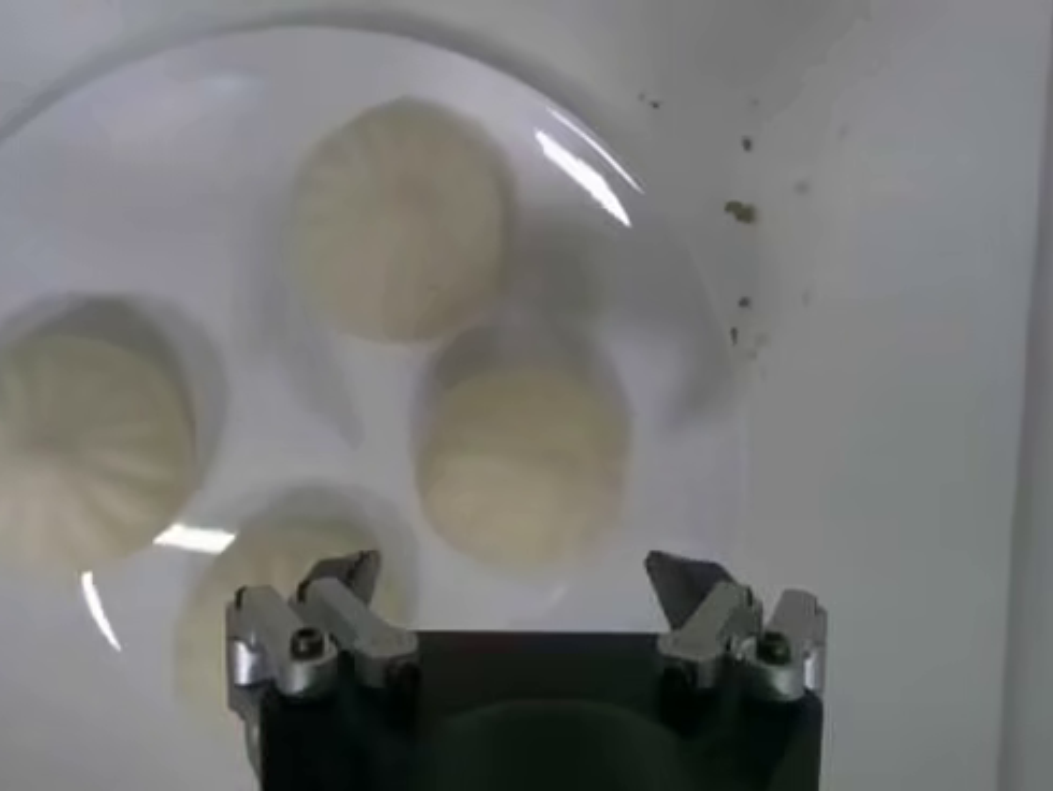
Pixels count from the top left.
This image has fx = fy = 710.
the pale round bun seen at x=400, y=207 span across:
8.0 centimeters
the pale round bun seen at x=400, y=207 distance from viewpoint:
26.5 centimeters
